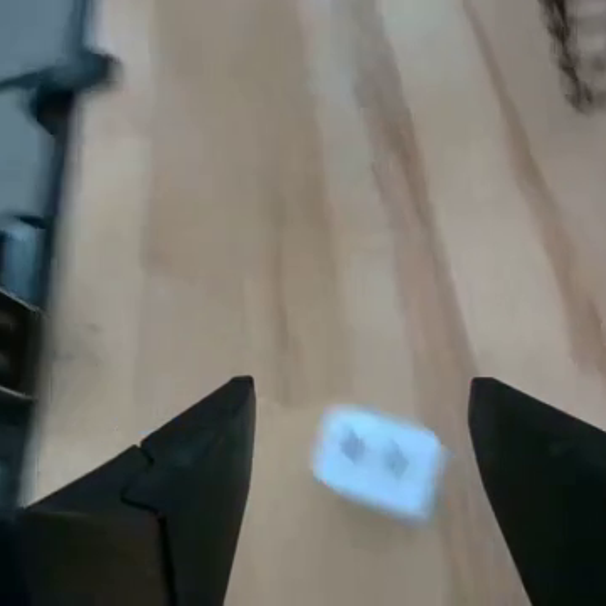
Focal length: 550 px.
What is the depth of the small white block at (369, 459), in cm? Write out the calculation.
Real size ≈ 3.6 cm
Edges: (315, 444), (438, 479)
Size in pixels = √((438 - 315)² + (479 - 444)²) = 128 px
Distance = focal length × real size / size in pixels = 550 × 3.6 / 128 = 15.5 cm
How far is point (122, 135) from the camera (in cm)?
31.1
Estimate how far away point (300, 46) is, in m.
0.310
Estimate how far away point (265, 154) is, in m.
0.279
